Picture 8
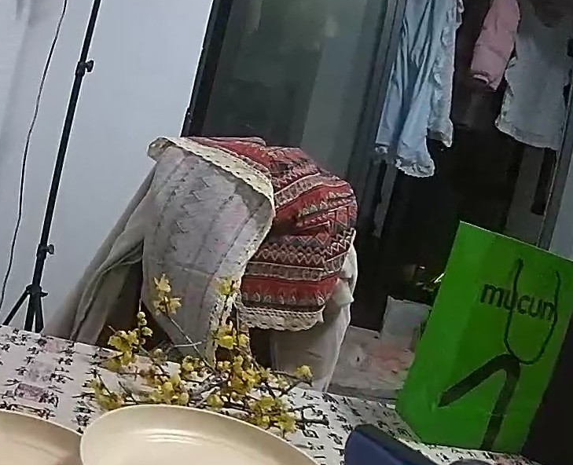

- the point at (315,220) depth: 4.2 feet
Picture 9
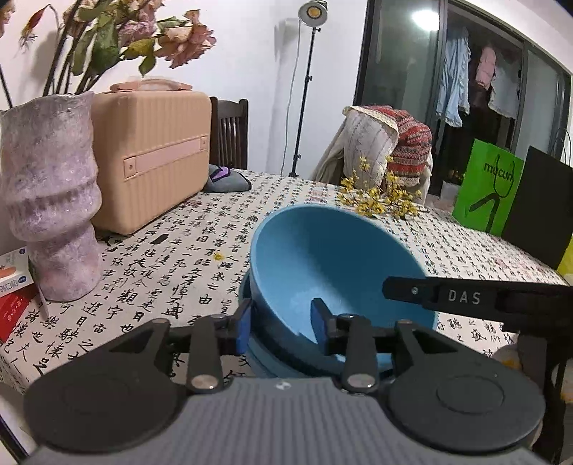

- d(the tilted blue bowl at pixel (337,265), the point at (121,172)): 1.1 feet
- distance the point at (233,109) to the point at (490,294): 3.9 feet
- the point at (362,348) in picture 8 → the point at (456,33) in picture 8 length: 6.4 feet
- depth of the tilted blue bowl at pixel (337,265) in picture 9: 0.8 feet
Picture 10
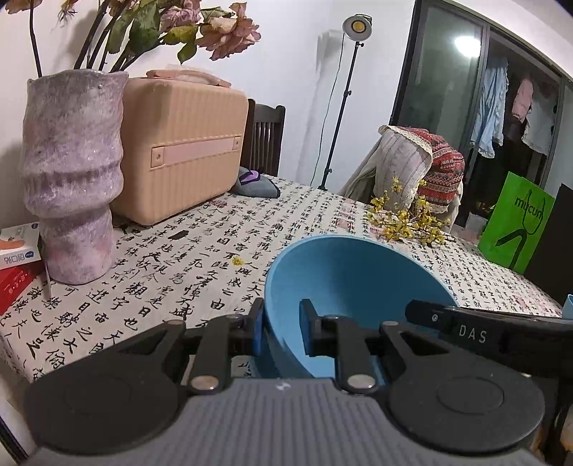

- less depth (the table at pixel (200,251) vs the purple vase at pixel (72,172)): The purple vase
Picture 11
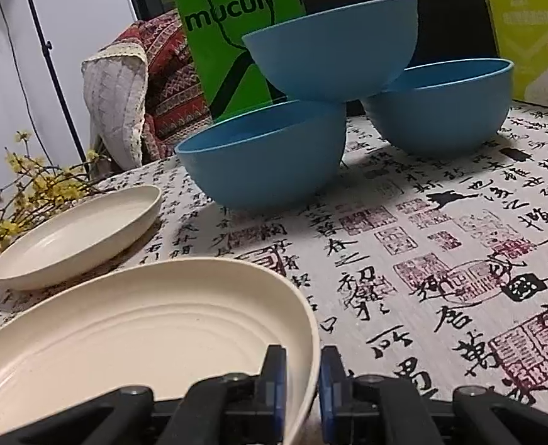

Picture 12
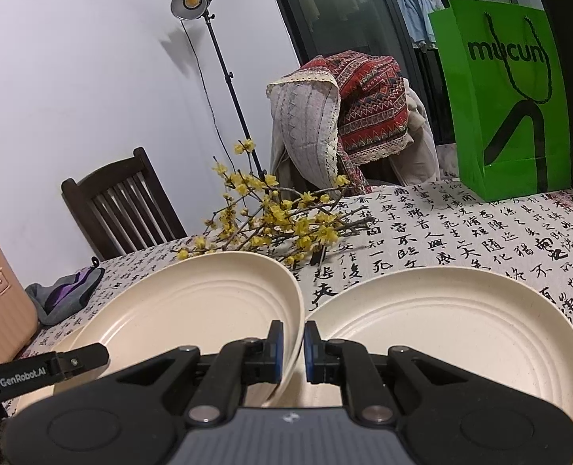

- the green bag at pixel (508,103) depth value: 0.9 feet
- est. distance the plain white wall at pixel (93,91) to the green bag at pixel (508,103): 3.9 feet
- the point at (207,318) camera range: 0.6 feet
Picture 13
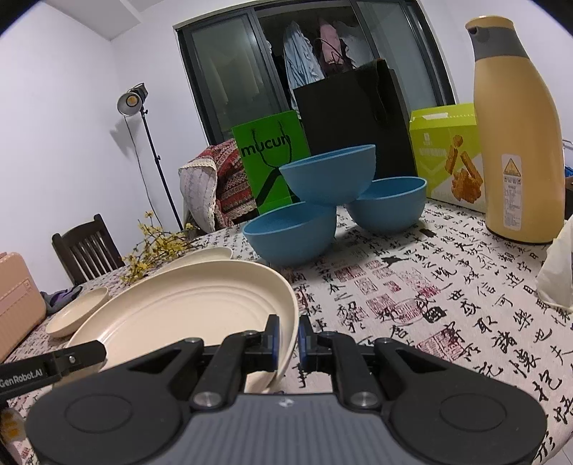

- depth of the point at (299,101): 2.0 feet
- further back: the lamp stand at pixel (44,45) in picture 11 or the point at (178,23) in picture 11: The lamp stand at pixel (44,45) in picture 11
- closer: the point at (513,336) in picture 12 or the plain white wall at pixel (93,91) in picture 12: The point at (513,336) in picture 12
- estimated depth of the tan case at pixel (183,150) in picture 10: 1.3 feet
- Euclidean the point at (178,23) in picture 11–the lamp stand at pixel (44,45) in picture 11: 2.8 feet
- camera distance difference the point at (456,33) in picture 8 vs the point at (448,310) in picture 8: 6.9 feet
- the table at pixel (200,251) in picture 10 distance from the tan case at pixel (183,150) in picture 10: 0.6 feet
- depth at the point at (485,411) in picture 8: 2.4 feet
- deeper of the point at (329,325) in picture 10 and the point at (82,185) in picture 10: The point at (82,185) in picture 10
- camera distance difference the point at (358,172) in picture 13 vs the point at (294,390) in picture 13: 0.5 feet
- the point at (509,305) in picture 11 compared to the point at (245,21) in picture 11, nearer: The point at (509,305) in picture 11
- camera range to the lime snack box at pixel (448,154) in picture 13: 1.4 feet
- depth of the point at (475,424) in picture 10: 0.1 feet
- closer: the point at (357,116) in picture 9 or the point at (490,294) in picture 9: The point at (490,294) in picture 9
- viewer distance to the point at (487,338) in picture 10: 0.3 feet
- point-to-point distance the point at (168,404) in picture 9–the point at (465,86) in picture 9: 10.5 feet
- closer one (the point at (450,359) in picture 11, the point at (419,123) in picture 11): The point at (450,359) in picture 11
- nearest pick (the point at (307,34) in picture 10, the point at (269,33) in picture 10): The point at (269,33) in picture 10
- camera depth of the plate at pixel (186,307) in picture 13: 0.7 feet
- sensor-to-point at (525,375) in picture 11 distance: 0.5 feet
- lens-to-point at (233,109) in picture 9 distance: 3.6 feet
